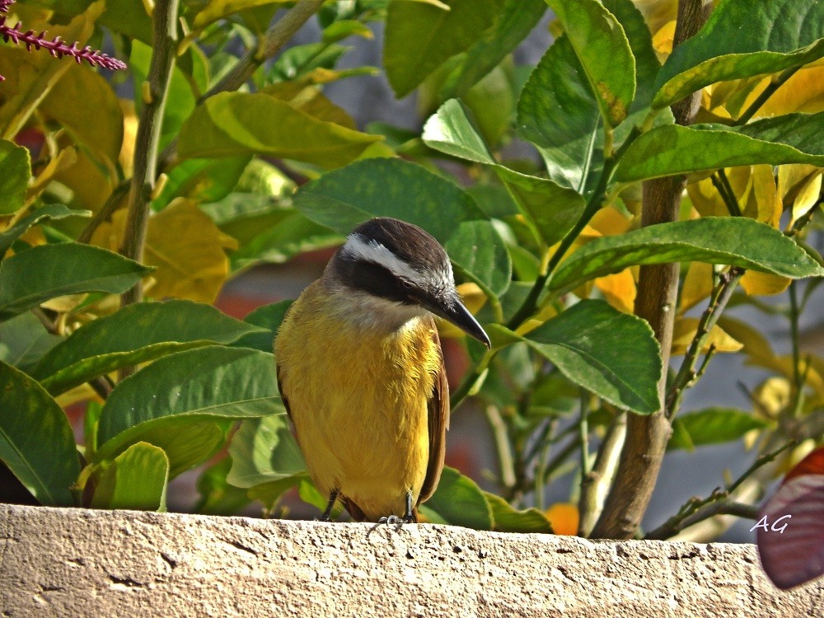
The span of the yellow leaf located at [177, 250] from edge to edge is 36 millimeters.
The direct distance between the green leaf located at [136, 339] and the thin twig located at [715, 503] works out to 211 millimeters.
